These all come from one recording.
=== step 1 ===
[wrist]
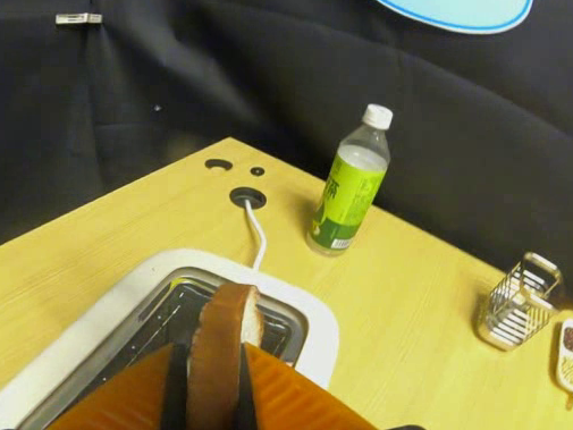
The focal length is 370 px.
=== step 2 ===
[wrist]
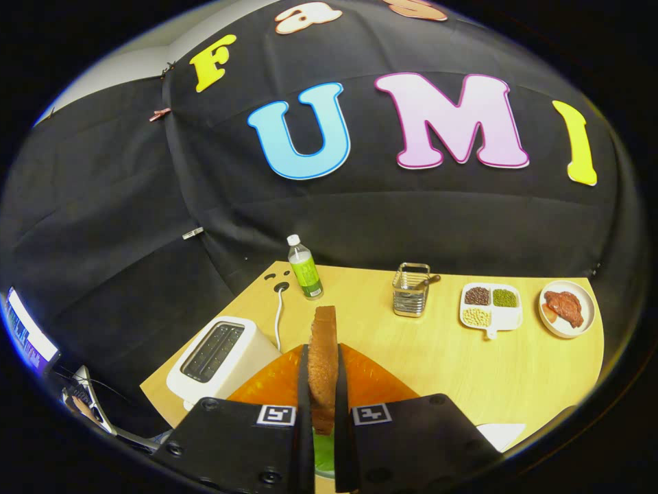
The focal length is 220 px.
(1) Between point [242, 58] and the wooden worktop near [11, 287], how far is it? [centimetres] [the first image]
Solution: 54.8 centimeters
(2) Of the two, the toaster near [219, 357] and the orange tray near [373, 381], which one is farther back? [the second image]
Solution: the toaster
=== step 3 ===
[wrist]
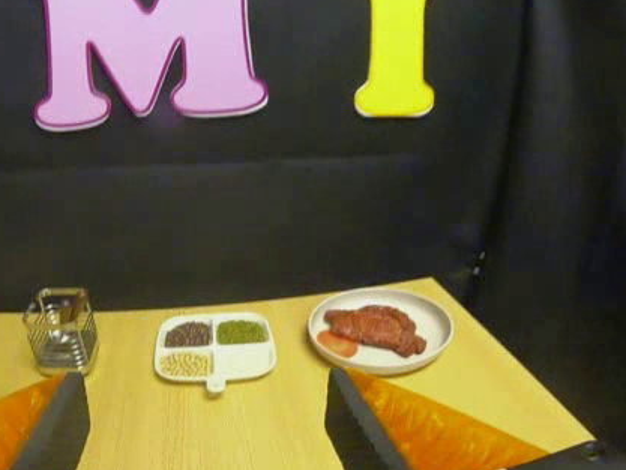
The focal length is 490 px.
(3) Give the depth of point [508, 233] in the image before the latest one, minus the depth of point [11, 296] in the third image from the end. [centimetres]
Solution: 16.1 centimeters
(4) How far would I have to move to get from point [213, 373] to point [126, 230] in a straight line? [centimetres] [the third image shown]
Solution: 29.7 centimeters
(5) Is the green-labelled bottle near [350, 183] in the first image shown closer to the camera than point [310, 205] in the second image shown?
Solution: yes
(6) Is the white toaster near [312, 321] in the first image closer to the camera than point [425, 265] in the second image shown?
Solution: yes
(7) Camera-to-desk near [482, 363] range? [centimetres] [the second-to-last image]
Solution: 29.1 centimeters
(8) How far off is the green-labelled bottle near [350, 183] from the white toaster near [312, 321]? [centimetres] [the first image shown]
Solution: 25.5 centimeters
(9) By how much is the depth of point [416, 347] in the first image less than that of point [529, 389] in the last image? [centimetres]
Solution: 15.8 centimeters
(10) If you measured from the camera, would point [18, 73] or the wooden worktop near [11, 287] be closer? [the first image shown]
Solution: the wooden worktop near [11, 287]
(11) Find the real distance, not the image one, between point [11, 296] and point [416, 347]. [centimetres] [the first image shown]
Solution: 43.7 centimeters
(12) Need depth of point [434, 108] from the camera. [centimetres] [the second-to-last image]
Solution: 38.3 centimeters
